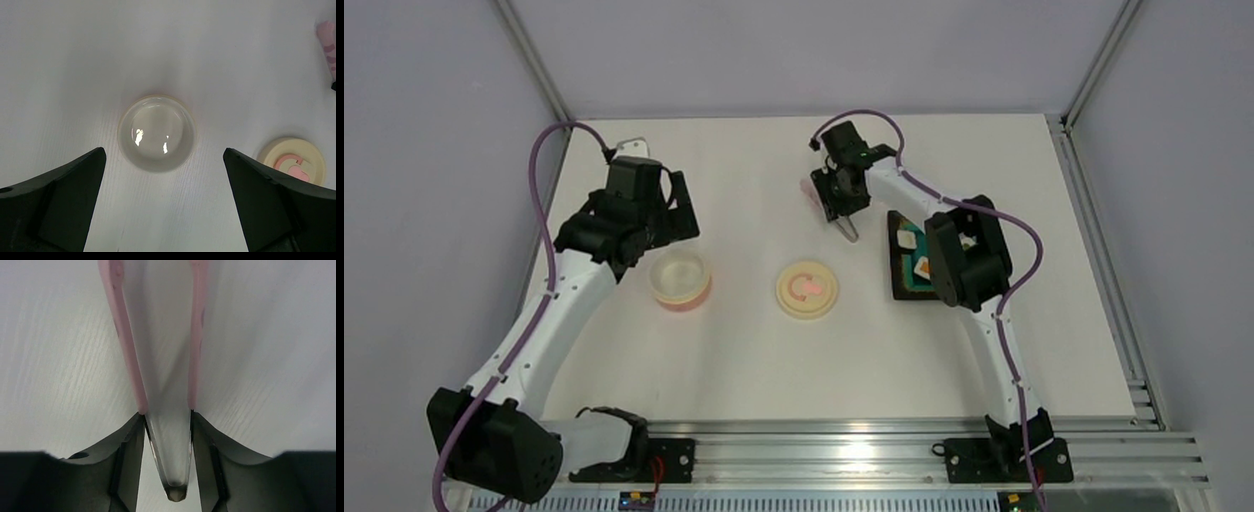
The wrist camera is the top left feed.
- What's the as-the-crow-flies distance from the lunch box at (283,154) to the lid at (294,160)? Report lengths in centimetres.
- 2.1 centimeters
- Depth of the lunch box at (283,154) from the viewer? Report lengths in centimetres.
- 34.2 centimeters
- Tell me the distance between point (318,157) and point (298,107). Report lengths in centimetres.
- 9.2 centimeters
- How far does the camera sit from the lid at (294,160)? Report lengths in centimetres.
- 34.1 centimeters
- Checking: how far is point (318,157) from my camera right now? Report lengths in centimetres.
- 34.6 centimeters
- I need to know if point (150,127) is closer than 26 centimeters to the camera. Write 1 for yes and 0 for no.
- 0
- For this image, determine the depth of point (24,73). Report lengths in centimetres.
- 31.8 centimeters
